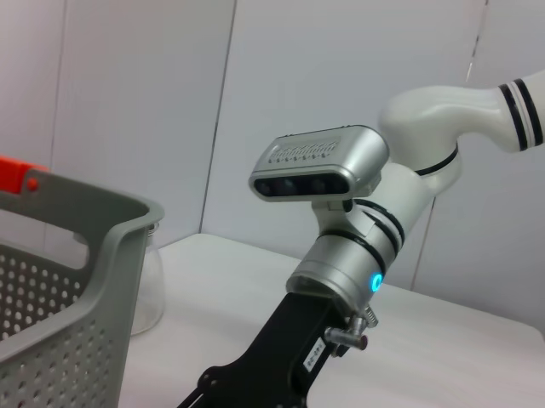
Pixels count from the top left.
Question: Give me the direct distance from the point at column 189, row 71 to the point at column 84, row 314. Report lengths in m. Digits only.
Answer: 0.587

Question: Tell me by how much the point at column 496, row 76 is farther from the camera than the point at column 48, row 229. Report lengths in m. Digits only.
Answer: 0.185

Question: Looking at this photo, is the point at column 218, row 261 or the point at column 84, row 314 farther from where the picture was taken?
Answer: point at column 218, row 261

Question: Give me the depth of the point at column 189, row 71. Report lengths in m. Digits only.
Answer: 0.781

Question: Camera distance of the point at column 238, row 311 in m? Digits only.
Answer: 0.650

Question: distance from camera to the point at column 378, row 327 in m? Digits only.
Answer: 0.680

